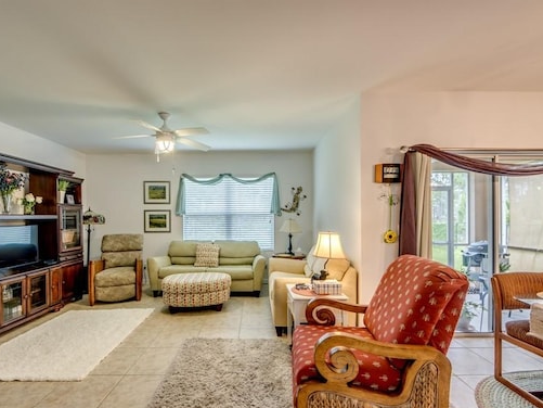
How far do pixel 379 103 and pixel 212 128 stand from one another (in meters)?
2.16

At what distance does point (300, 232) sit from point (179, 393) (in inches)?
151

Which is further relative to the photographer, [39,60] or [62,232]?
[62,232]

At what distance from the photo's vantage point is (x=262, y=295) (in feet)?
16.3

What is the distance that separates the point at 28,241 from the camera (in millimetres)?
3872

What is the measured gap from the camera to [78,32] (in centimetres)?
190

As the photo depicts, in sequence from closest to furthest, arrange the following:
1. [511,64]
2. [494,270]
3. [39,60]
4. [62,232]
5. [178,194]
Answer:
1. [39,60]
2. [511,64]
3. [494,270]
4. [62,232]
5. [178,194]

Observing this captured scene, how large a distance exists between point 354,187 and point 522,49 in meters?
1.64

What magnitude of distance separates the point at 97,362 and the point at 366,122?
3.46 m

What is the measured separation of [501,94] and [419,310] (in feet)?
9.27

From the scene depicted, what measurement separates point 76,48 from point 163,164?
372cm

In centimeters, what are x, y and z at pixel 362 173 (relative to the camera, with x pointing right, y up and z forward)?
(91, 31, 310)

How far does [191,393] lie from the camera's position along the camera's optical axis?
82.8 inches

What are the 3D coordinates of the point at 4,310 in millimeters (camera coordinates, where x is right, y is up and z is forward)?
(-2977, -1191, 3055)

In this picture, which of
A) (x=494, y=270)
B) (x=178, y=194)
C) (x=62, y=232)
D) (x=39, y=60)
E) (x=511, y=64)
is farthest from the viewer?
(x=178, y=194)

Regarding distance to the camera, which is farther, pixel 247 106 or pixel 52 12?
pixel 247 106

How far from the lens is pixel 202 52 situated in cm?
222

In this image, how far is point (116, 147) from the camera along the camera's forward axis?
199 inches

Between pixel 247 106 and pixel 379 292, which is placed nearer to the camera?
pixel 379 292

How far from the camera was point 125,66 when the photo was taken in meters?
2.36

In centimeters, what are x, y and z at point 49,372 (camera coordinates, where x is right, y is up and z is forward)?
(-187, -142, 231)

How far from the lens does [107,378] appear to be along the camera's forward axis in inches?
90.5

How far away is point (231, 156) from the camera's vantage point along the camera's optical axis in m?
5.81
